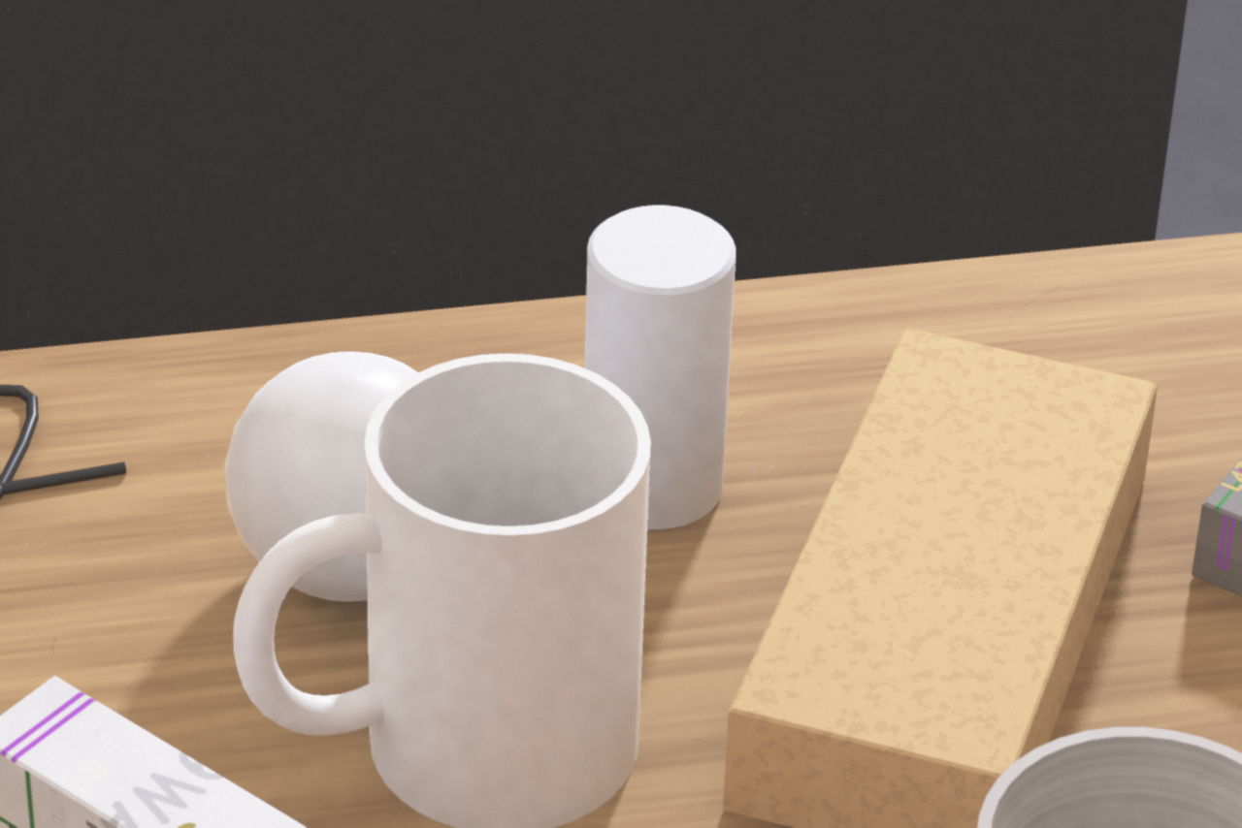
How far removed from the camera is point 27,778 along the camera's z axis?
942 millimetres

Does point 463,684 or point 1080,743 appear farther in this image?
point 463,684

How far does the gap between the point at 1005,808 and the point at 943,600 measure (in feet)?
0.497

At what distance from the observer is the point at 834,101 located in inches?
63.17

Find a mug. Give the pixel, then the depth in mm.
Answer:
(481, 608), 977 mm

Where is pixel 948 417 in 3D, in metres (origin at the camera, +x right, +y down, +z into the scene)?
(0.089, 0.001, 1.103)

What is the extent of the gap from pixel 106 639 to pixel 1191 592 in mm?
294

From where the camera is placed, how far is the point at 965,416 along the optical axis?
1.104m

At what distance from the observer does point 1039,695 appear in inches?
40.07

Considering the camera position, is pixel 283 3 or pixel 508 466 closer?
pixel 508 466

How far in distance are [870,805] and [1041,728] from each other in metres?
0.052

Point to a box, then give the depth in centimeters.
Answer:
(940, 590), 104.7 centimeters

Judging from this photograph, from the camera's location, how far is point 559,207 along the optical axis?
63.44 inches

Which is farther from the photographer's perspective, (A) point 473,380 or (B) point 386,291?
(B) point 386,291

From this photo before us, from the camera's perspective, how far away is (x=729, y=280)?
107.7 centimetres

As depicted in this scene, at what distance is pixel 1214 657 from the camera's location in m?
1.084

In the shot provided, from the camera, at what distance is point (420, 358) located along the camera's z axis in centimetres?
117.6

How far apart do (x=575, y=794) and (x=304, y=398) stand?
0.128 metres

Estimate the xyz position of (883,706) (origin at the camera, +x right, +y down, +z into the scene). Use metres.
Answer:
(0.066, 0.073, 1.013)
